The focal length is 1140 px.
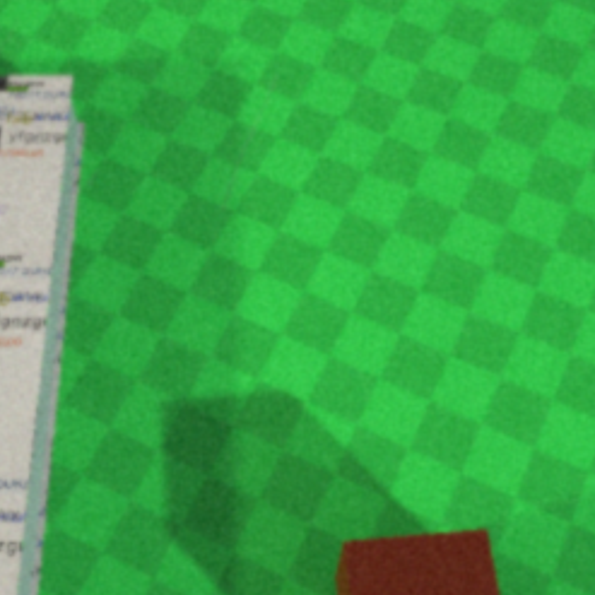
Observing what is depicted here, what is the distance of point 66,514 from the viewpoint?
0.290 meters

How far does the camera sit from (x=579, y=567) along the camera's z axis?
288mm

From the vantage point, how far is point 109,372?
1.007 feet

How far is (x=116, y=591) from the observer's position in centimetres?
28.2
